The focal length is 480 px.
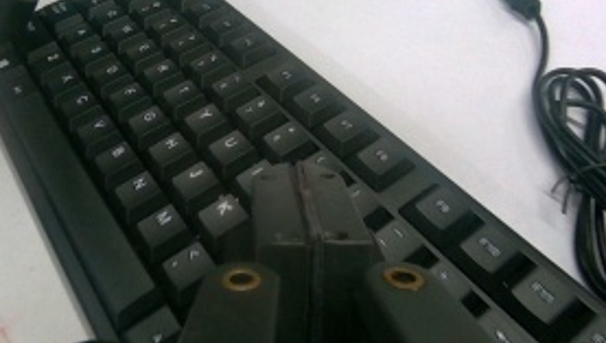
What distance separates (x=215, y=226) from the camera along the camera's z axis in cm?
15.8

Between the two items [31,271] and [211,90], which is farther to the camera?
[211,90]

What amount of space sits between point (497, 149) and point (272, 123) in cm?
9.7

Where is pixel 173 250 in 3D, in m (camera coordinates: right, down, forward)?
(-0.043, 0.026, 0.155)

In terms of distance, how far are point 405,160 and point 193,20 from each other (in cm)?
12.9

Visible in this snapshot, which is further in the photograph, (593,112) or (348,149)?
(593,112)

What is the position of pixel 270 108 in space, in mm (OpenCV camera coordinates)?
(-14, -25, 191)

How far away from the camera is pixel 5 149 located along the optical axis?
203 mm

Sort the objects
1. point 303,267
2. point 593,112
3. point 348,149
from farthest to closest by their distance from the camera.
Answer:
point 593,112
point 348,149
point 303,267

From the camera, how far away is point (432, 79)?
0.778 ft

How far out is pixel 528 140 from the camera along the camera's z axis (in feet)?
0.70

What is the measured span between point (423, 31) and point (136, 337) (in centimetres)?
20.8

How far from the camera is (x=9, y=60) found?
215mm

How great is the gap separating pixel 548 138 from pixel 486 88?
0.123 ft

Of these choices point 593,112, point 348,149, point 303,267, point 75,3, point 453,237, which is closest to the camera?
point 303,267

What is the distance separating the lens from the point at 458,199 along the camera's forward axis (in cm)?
16.5

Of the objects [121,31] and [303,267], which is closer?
[303,267]

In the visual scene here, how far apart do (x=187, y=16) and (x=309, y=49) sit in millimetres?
65

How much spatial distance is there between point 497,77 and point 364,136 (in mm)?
94

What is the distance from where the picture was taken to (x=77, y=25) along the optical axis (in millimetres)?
231

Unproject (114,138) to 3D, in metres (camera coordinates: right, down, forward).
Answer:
(-0.076, -0.013, 0.184)

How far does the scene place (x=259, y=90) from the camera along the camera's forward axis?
0.20 metres

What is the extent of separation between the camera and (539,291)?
145 mm
